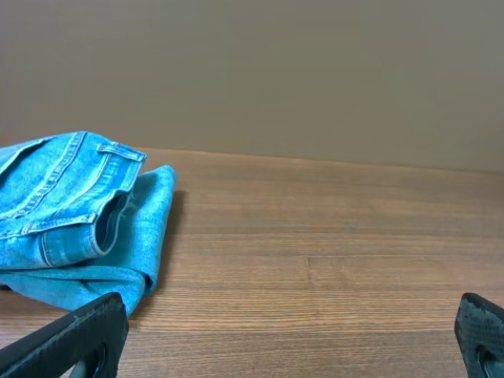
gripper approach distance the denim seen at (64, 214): 17.0 centimetres.
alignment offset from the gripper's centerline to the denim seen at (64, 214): 19.0 centimetres to the left / 6.9 centimetres down.
